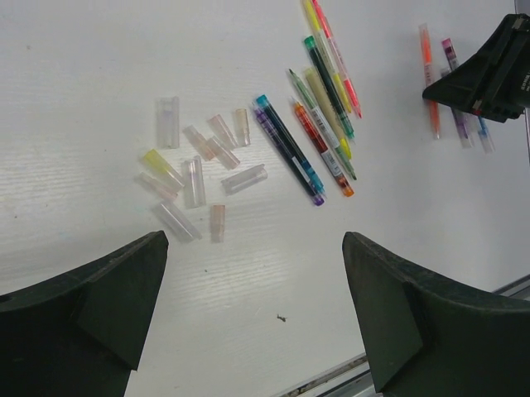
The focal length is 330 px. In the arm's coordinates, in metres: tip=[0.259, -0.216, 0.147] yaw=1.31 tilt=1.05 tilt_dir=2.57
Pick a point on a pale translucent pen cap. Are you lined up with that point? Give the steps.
Pale translucent pen cap: pixel (257, 174)
Where the gripper would land if it went straight down: (183, 234)
Gap right in the image: about 0.067 m
Gap up in the image: about 0.056 m
Image right, in the arm's axes = (cos(yaw), sin(yaw)) = (cos(1.31), sin(1.31)) = (0.258, 0.966)
Image up, in the arm's axes = (-sin(yaw), cos(yaw)) = (-0.966, 0.258)
Move = gap right * image right + gap up * image up = 0.067 * (0.258, 0.966) + 0.056 * (-0.966, 0.258) = (-0.037, 0.079) m
New position = tip + move = (0.259, -0.216) + (-0.037, 0.079) = (0.222, -0.137) m
Length of the move = sqrt((-0.037)^2 + 0.079^2) = 0.087 m
Lined up (within 0.02 m)? 0.087 >= 0.02, so no
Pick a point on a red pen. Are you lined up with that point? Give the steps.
Red pen: pixel (301, 112)
Where the gripper would land if it went straight down: (183, 234)
Gap right in the image: about 0.112 m
Gap up in the image: about 0.121 m
Image right, in the arm's axes = (cos(yaw), sin(yaw)) = (cos(1.31), sin(1.31)) = (0.258, 0.966)
Image up, in the arm's axes = (-sin(yaw), cos(yaw)) = (-0.966, 0.258)
Move = gap right * image right + gap up * image up = 0.112 * (0.258, 0.966) + 0.121 * (-0.966, 0.258) = (-0.088, 0.139) m
New position = tip + move = (0.259, -0.216) + (-0.088, 0.139) = (0.171, -0.077) m
Length of the move = sqrt((-0.088)^2 + 0.139^2) = 0.165 m
Lined up (within 0.02 m)? 0.165 >= 0.02, so no
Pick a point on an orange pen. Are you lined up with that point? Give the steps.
Orange pen: pixel (424, 33)
Where the gripper would land if it went straight down: (183, 234)
Gap right in the image: about 0.309 m
Gap up in the image: about 0.262 m
Image right, in the arm's axes = (cos(yaw), sin(yaw)) = (cos(1.31), sin(1.31)) = (0.258, 0.966)
Image up, in the arm's axes = (-sin(yaw), cos(yaw)) = (-0.966, 0.258)
Move = gap right * image right + gap up * image up = 0.309 * (0.258, 0.966) + 0.262 * (-0.966, 0.258) = (-0.173, 0.366) m
New position = tip + move = (0.259, -0.216) + (-0.173, 0.366) = (0.086, 0.150) m
Length of the move = sqrt((-0.173)^2 + 0.366^2) = 0.405 m
Lined up (within 0.02 m)? 0.405 >= 0.02, so no
